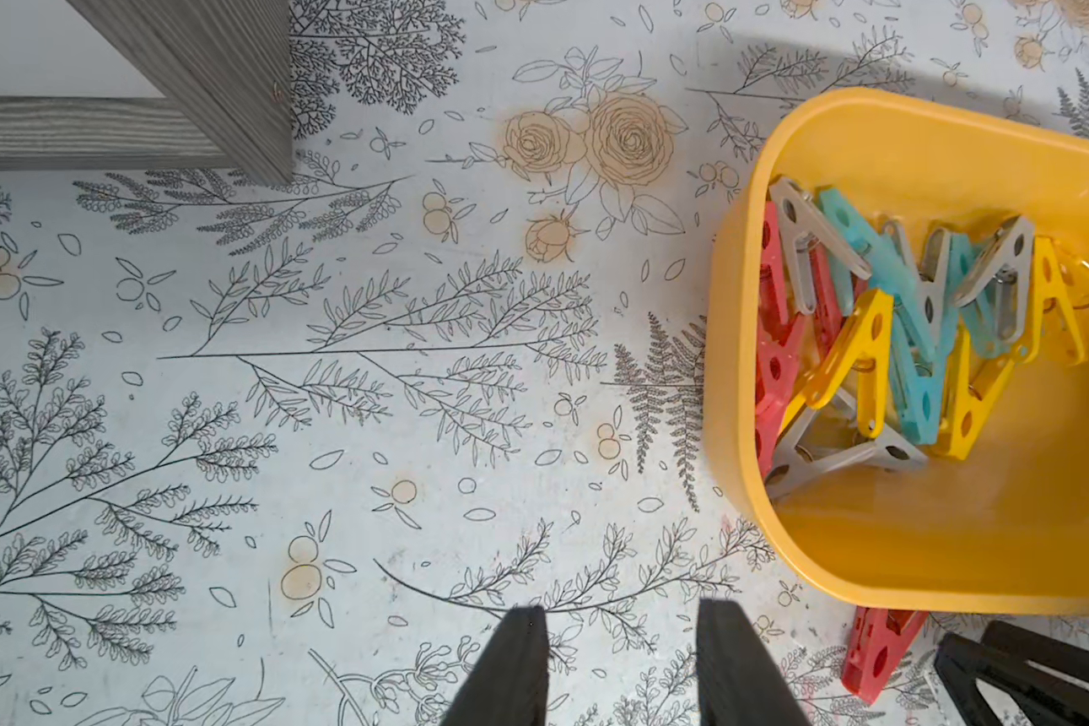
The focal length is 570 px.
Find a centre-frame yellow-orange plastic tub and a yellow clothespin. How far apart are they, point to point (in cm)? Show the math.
Centre-frame yellow-orange plastic tub: pixel (1086, 517), depth: about 26.7 cm
Yellow clothespin: pixel (973, 393), depth: about 25.5 cm
Offset across the image: about 8.3 cm
Depth offset = 26.7 - 25.5 = 1.2 cm
Total distance = sqrt(offset across the image^2 + depth offset^2) = sqrt(8.3^2 + 1.2^2) = 8.4 cm
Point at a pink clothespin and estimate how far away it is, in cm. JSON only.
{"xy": [776, 354], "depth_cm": 23.1}
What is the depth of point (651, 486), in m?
0.23
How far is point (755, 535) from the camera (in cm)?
23.5
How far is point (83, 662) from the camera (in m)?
0.18
